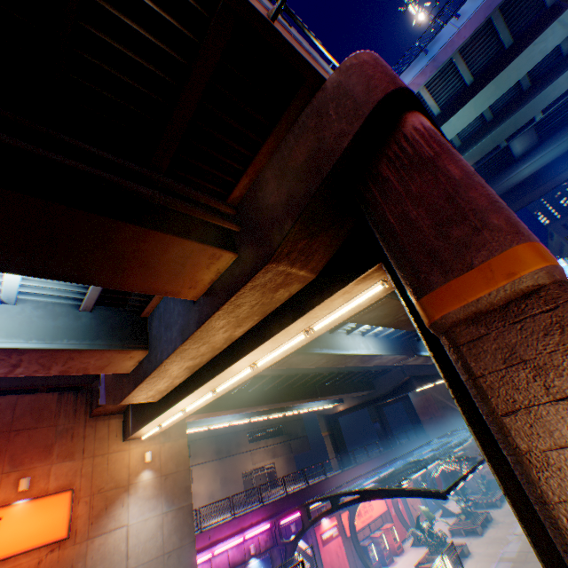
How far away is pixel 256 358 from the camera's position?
833 cm

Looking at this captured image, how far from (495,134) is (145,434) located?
35.4m

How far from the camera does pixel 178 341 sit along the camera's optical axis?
25.8 feet

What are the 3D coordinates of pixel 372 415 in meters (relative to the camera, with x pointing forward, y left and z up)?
(51.47, -16.00, -23.88)

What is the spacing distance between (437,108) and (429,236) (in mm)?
26332

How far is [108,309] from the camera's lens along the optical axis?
30.6ft

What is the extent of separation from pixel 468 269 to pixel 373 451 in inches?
2578

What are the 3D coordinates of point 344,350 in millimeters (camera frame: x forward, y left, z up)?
(16938, -3626, -3943)

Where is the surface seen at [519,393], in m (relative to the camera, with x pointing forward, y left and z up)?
(3.01, -2.49, -1.16)

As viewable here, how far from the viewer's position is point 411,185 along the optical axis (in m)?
4.18

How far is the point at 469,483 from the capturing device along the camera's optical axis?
3628 cm

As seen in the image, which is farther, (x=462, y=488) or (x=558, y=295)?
(x=462, y=488)

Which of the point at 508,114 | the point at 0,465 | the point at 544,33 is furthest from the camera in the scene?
the point at 508,114

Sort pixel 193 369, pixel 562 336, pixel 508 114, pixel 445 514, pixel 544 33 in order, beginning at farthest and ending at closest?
pixel 445 514 → pixel 508 114 → pixel 544 33 → pixel 193 369 → pixel 562 336

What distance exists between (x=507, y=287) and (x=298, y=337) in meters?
5.04

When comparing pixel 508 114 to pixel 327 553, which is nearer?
pixel 327 553

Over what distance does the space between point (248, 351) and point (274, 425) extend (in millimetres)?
47402

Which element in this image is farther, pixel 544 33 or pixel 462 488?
pixel 462 488

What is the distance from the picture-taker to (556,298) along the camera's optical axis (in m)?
2.93

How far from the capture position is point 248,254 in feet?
19.8

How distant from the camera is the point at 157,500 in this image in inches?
535

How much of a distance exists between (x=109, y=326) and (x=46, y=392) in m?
7.70

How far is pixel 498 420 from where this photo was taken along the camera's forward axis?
3100 mm
